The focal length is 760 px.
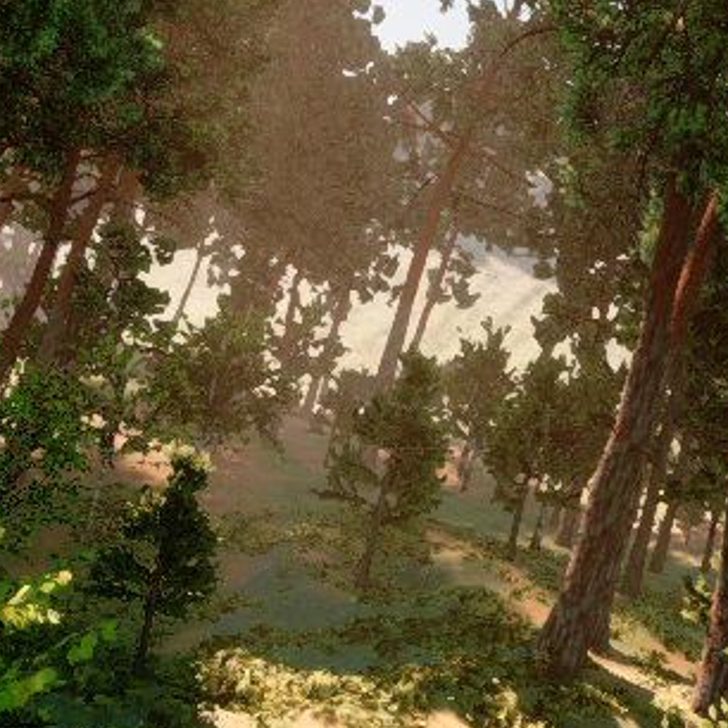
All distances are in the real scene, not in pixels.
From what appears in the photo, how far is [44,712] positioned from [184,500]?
8086mm

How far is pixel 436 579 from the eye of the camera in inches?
1119

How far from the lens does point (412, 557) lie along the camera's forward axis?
30.1 meters

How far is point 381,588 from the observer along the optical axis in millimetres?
27877

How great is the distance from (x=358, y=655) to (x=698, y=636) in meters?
10.7

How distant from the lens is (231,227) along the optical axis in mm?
68580

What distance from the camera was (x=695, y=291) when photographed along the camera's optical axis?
750 inches

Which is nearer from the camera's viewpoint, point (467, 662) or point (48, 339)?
point (467, 662)

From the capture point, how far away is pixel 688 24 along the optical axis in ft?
42.9

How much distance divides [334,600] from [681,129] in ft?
54.7

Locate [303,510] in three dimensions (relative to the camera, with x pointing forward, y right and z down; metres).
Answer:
(37.96, -2.83, 7.24)

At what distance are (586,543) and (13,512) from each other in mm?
23094

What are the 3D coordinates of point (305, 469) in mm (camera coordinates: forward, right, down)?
(46298, -3312, 6398)

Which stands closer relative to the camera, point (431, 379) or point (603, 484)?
point (603, 484)

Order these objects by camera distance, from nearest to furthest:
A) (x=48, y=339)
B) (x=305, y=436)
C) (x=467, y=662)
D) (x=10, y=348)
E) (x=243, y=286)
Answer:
(x=467, y=662), (x=10, y=348), (x=48, y=339), (x=243, y=286), (x=305, y=436)

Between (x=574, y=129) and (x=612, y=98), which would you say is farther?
(x=612, y=98)

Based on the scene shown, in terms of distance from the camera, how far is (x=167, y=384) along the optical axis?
98.5 ft

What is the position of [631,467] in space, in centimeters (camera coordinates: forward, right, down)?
(1513, 550, 211)

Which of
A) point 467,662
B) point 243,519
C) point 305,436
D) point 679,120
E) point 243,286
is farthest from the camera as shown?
point 305,436

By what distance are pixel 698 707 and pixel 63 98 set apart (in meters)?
22.6

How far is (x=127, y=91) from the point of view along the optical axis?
24.4m

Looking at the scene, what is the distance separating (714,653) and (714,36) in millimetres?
10309

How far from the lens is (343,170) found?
51.9m
